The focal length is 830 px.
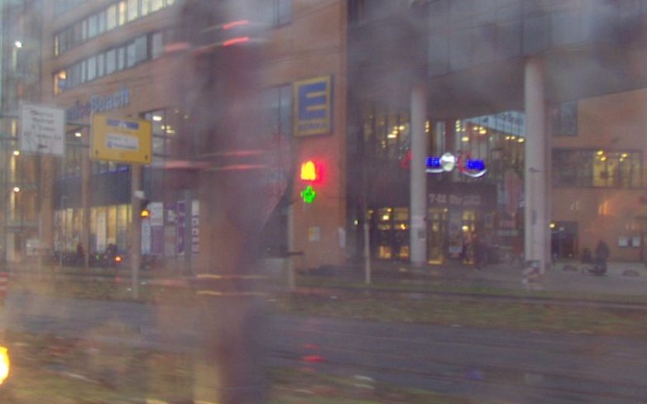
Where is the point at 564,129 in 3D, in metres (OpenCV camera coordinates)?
(20.65, -6.08, 75.52)

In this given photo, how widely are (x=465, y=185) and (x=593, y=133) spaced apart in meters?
27.7

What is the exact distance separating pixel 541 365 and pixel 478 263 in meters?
32.0

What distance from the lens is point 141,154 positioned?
128ft

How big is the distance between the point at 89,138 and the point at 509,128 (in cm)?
3946

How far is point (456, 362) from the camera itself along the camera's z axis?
11912mm

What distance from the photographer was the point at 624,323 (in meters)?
18.0

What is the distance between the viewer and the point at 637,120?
74.3 m

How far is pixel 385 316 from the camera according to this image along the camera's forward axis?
63.7ft

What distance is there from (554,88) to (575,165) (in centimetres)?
2944

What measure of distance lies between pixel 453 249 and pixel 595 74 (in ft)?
39.6

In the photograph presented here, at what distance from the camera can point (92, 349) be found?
1179 centimetres

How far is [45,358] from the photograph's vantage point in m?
10.3

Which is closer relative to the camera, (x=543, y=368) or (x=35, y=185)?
(x=543, y=368)

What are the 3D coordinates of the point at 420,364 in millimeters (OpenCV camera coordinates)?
(1305, 2173, 11521)

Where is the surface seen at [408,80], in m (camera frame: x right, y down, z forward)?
(4.30, -6.14, 44.30)

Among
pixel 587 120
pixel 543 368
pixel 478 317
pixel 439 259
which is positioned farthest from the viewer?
pixel 587 120

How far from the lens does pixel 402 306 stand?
21.6 m

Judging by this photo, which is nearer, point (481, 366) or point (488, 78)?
point (481, 366)

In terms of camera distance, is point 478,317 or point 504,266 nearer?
point 478,317

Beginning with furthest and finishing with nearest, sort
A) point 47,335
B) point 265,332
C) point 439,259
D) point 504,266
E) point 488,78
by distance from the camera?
point 439,259 > point 504,266 > point 488,78 > point 47,335 > point 265,332

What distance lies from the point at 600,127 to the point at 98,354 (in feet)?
221

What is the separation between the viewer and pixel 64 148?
3544cm
